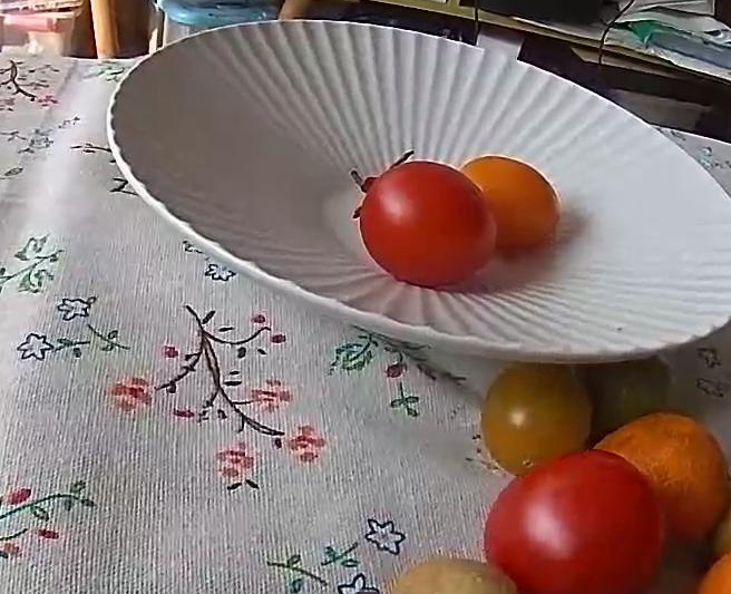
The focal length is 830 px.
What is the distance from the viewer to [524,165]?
273 millimetres

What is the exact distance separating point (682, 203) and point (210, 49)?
0.18 m

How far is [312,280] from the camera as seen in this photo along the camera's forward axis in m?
0.20

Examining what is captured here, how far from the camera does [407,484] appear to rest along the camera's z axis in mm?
194

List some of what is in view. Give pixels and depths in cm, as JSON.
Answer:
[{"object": "red tomato", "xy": [572, 529], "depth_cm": 14.9}, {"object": "orange tomato", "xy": [522, 201], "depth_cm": 26.8}, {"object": "white ribbed bowl", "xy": [260, 134], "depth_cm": 28.3}]

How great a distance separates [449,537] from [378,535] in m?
0.02

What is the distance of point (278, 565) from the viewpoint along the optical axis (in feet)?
0.55

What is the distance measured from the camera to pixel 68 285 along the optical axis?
8.90 inches

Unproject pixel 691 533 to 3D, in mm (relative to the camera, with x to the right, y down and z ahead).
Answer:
(74, 52, 172)

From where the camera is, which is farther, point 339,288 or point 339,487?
point 339,288

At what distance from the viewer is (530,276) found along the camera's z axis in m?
0.26

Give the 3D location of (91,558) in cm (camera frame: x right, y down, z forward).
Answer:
(-5.8, 5.2, 15.9)

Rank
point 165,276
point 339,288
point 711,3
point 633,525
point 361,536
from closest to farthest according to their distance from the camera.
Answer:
1. point 633,525
2. point 361,536
3. point 339,288
4. point 165,276
5. point 711,3

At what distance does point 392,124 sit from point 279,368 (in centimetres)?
13.5

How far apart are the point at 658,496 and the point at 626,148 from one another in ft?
0.58

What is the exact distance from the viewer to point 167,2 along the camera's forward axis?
114.1cm

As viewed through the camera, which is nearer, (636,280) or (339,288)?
(339,288)

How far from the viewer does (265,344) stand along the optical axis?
0.737 feet
